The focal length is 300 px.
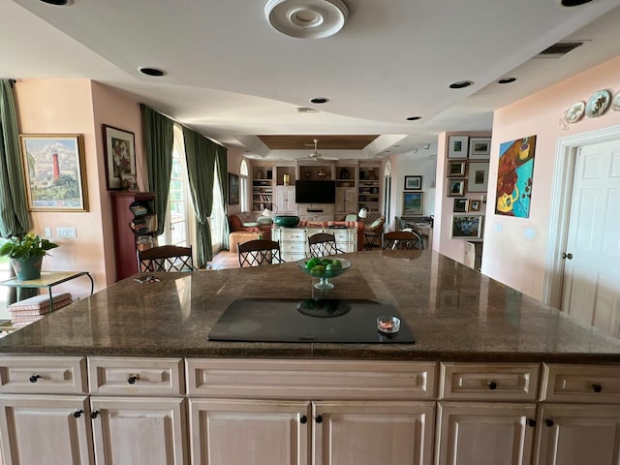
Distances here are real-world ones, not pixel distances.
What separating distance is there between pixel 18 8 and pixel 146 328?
2.02m

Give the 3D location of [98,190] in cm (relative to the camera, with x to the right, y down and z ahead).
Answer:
(-208, -41, 298)

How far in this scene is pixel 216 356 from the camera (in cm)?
114

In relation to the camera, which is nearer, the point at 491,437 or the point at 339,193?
the point at 491,437

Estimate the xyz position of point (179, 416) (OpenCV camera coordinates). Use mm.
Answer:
(-500, 705, 1166)

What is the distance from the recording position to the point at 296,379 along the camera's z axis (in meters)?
1.16

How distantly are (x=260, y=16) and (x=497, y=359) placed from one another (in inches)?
69.6

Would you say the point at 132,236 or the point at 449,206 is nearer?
the point at 132,236

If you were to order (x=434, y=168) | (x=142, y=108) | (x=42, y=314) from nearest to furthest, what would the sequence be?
(x=42, y=314) → (x=142, y=108) → (x=434, y=168)

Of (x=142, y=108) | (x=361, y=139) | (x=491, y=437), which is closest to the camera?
(x=491, y=437)

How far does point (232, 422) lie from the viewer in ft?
3.85

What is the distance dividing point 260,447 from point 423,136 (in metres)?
5.69

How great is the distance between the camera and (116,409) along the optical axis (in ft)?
3.86

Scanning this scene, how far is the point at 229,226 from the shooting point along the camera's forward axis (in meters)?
7.37

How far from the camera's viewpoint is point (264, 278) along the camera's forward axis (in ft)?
6.57

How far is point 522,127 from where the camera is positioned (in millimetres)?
3453

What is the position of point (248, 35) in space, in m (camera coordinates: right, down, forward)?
(-0.32, -1.04, 1.60)

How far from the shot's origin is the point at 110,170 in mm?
3129

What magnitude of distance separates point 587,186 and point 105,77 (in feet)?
14.7

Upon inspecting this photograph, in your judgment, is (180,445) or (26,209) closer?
(180,445)

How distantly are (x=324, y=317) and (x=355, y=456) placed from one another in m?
0.54

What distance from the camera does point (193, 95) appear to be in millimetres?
3270

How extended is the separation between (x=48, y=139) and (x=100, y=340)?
2747 mm
